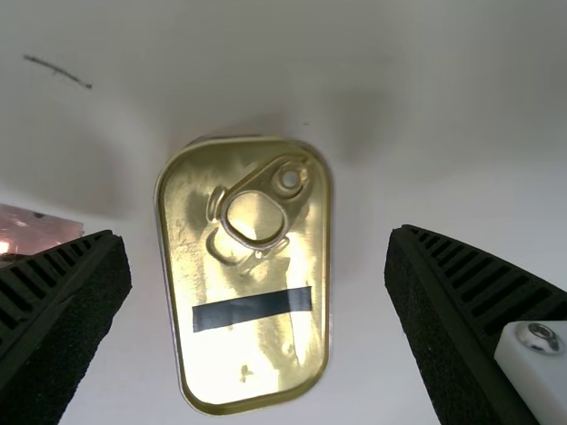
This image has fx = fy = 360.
Is pixel (392, 224) less than 30 cm from the camera? Answer yes or no.
Answer:
Yes
Which one's further back, pixel (124, 187) or pixel (552, 135)?
Answer:
Pixel (552, 135)
Say which is nearer to the lens: pixel (11, 292) or pixel (192, 70).
Answer:
Pixel (11, 292)
